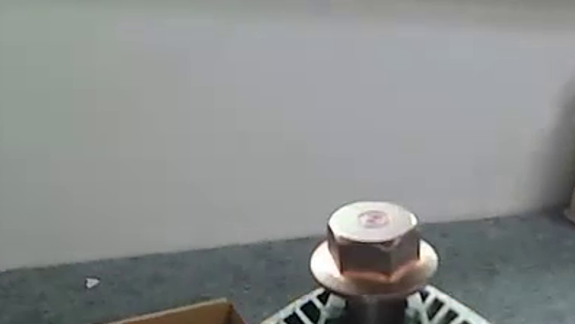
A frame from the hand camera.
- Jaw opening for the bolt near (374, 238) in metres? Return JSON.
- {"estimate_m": 0.017}
